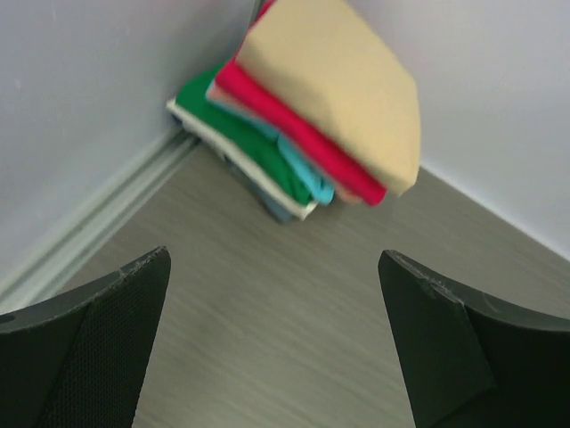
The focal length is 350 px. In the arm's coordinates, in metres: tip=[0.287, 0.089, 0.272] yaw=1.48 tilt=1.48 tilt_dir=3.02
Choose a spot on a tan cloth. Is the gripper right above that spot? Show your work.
Tan cloth: pixel (312, 51)
Where the gripper would land: (200, 370)
Error right in the picture ~ 0.050 m
Error up in the picture ~ 0.262 m
Picture right, in the arm's axes = (cos(yaw), sin(yaw)) = (cos(1.48), sin(1.48)) = (0.091, 0.996)
Picture up, in the arm's axes = (-sin(yaw), cos(yaw)) = (-0.996, 0.091)
Move = error right * picture right + error up * picture up = 0.050 * (0.091, 0.996) + 0.262 * (-0.996, 0.091) = (-0.256, 0.074) m
New position = tip + move = (0.287, 0.089) + (-0.256, 0.074) = (0.031, 0.163) m
Length of the move = sqrt((-0.256)**2 + 0.074**2) = 0.266 m
Lined up (within 0.02 m)? 0.266 >= 0.02, so no
